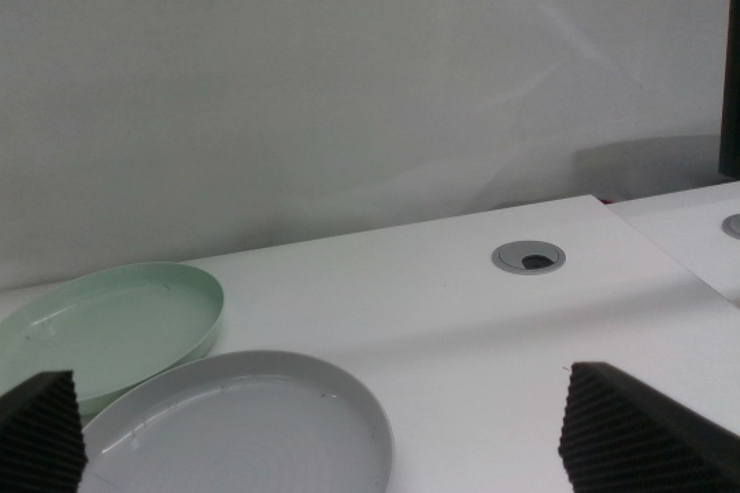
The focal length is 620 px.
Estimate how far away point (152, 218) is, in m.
0.598
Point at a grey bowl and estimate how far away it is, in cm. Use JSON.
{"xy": [233, 432], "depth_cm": 37.2}
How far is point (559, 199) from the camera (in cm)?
67.0
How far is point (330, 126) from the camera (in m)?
0.589
